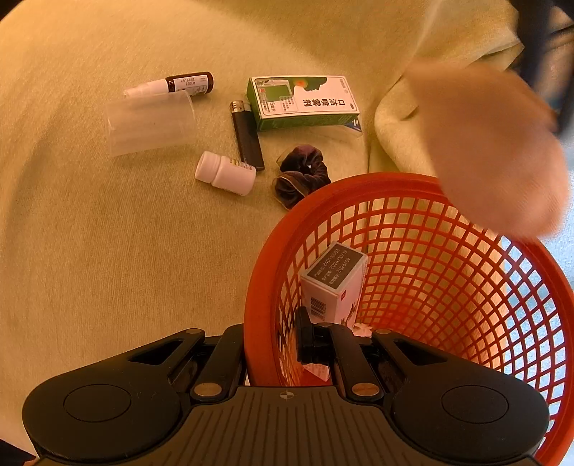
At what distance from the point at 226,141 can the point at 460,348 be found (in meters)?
0.294

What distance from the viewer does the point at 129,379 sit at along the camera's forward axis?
0.054 metres

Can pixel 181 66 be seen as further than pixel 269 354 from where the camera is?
Yes

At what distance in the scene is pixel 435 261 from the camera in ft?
0.599

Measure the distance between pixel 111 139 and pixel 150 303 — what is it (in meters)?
0.138

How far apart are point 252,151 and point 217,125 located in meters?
0.045

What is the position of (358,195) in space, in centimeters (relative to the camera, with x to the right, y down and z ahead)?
(4.9, -3.4, 14.4)

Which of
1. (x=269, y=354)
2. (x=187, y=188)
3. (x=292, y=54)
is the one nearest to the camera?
(x=269, y=354)

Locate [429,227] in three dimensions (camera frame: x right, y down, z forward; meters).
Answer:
(0.120, -0.019, 0.172)

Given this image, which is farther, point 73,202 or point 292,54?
point 292,54

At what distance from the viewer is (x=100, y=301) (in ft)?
0.476

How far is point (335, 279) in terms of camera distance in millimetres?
156

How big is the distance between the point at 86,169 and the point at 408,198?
24.8 centimetres

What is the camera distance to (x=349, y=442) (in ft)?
0.126

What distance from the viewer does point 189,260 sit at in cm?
19.0

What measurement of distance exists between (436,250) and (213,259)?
0.187 meters

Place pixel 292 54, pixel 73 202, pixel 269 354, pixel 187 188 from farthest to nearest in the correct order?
pixel 292 54 → pixel 187 188 → pixel 73 202 → pixel 269 354

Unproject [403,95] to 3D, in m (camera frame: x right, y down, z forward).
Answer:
(0.207, -0.258, 0.318)

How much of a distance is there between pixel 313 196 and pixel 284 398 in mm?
105

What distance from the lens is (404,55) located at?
26.6 centimetres

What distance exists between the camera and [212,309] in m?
0.195

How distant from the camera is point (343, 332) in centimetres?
8.6
